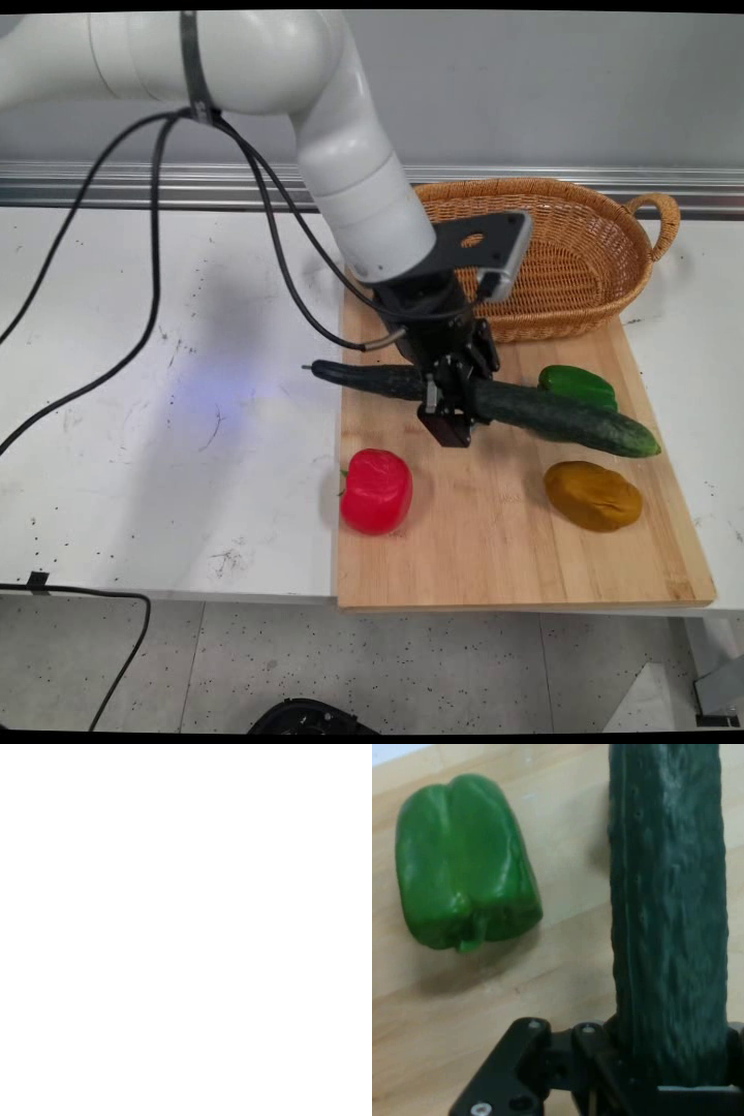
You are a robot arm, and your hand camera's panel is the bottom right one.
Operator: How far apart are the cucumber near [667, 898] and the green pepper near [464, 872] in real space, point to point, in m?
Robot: It's about 0.125 m.
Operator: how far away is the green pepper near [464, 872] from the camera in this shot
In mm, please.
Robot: Roughly 221 mm.
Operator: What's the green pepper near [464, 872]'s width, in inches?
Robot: It's about 2.5 in across.
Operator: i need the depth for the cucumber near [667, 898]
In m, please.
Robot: It's roughly 0.123 m from the lens.
